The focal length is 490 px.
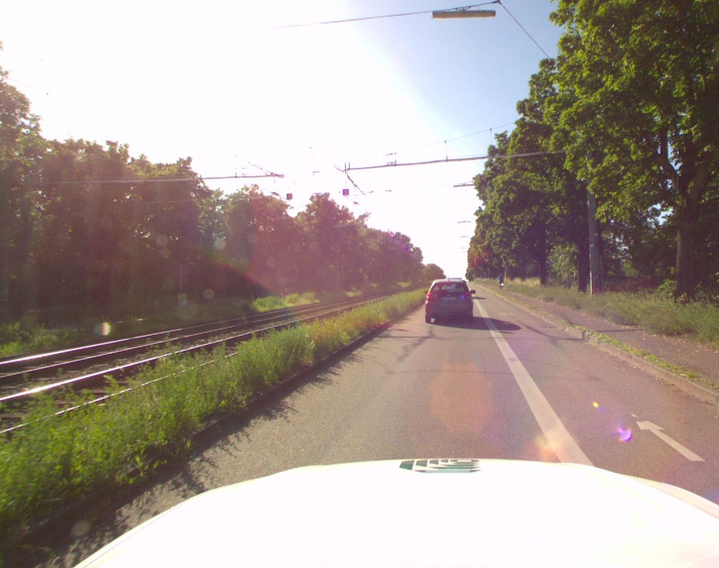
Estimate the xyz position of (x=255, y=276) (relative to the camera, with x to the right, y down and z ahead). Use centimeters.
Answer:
(-1140, -82, 5893)

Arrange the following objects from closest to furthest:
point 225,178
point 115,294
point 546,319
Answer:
point 546,319
point 225,178
point 115,294

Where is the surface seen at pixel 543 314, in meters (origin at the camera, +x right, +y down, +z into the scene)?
(7.12, 1.17, 17.71)

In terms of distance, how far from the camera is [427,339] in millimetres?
12188

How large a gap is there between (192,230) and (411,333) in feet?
86.0

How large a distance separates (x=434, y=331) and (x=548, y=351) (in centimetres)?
472

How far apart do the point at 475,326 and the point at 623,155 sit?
663 centimetres

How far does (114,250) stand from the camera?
36102 mm

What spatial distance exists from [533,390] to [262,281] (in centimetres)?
5915

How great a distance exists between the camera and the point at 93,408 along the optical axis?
4664 millimetres

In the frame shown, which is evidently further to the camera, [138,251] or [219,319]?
[138,251]

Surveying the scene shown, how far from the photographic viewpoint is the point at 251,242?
5513 cm

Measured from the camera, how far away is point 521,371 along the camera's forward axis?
24.9 ft

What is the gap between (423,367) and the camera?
822 cm

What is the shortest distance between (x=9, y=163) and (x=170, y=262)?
54.5 feet

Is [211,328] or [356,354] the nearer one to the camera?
[356,354]

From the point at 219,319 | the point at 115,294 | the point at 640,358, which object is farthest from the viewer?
the point at 115,294

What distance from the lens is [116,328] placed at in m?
16.6

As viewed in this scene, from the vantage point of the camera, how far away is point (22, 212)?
129 ft

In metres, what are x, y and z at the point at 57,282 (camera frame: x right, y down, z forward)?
(-18.09, -0.13, 33.10)

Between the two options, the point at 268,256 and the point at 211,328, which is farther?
the point at 268,256

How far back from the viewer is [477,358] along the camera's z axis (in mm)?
9008

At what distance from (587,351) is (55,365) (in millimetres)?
11415
